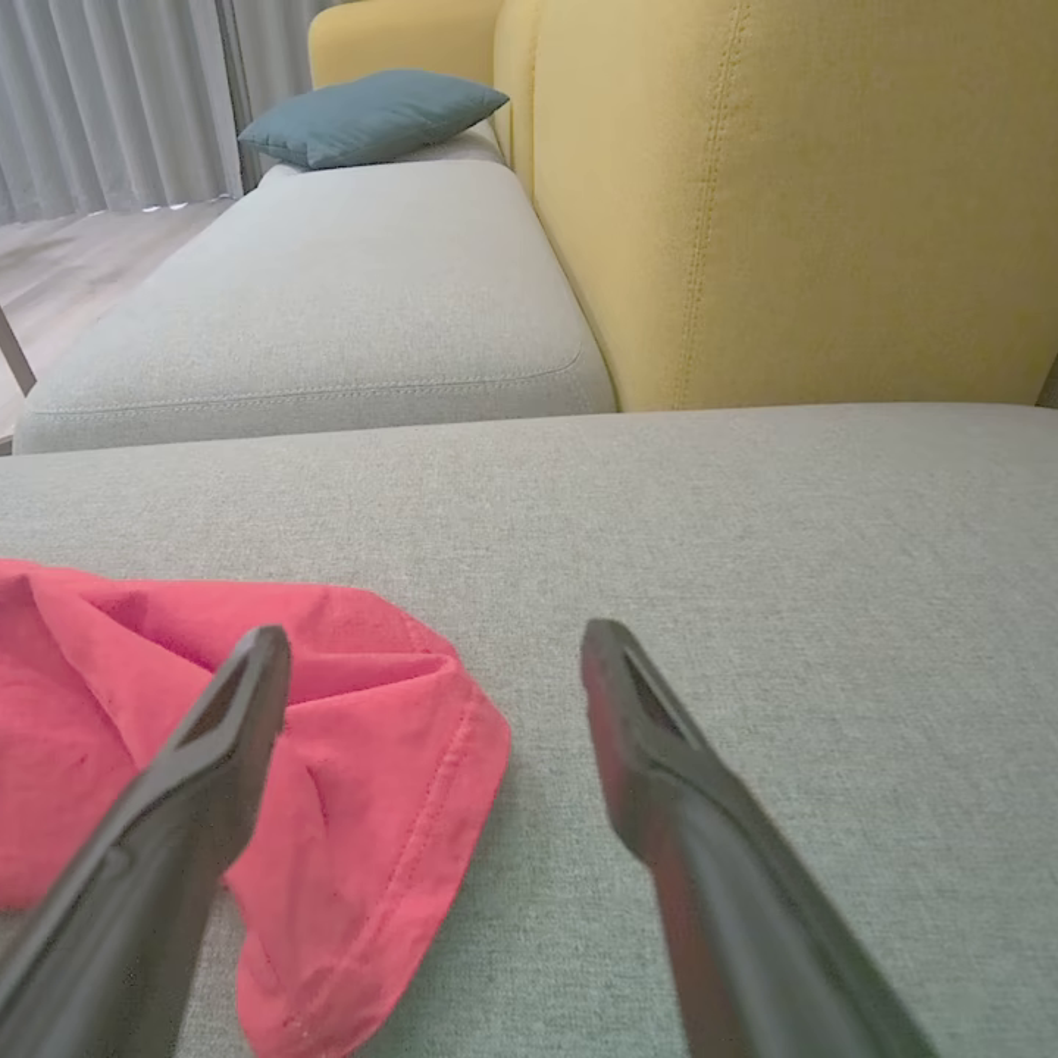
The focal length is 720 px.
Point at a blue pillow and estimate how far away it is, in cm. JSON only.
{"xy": [394, 112], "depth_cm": 151.7}
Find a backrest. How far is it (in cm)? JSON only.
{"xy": [825, 171], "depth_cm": 45.4}
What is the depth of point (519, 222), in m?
0.999
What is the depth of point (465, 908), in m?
0.202
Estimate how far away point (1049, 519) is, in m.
0.321
